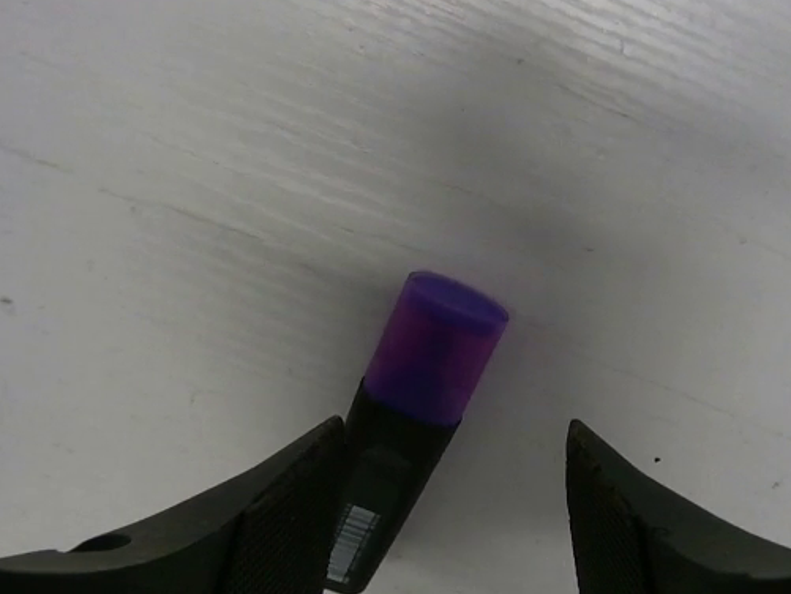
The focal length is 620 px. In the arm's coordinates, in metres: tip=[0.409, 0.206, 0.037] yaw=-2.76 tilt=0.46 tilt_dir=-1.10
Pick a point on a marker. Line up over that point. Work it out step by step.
Marker: pixel (420, 390)
Where the gripper would land: (457, 415)
Gap right in the picture ≈ -0.010 m
Gap up in the picture ≈ 0.008 m
Picture right, in the arm's axes = (cos(yaw), sin(yaw)) = (cos(-2.76), sin(-2.76)) = (-0.928, -0.372)
Picture up, in the arm's axes = (-sin(yaw), cos(yaw)) = (0.372, -0.928)
Move = gap right × picture right + gap up × picture up = -0.010 × (-0.928, -0.372) + 0.008 × (0.372, -0.928) = (0.012, -0.004) m
Goal = tip + move = (0.409, 0.206) + (0.012, -0.004) = (0.421, 0.202) m
Length of the move = √(0.012² + (-0.004)²) = 0.013 m
Lined up before the move (within 0.02 m)? 0.013 < 0.02, so yes
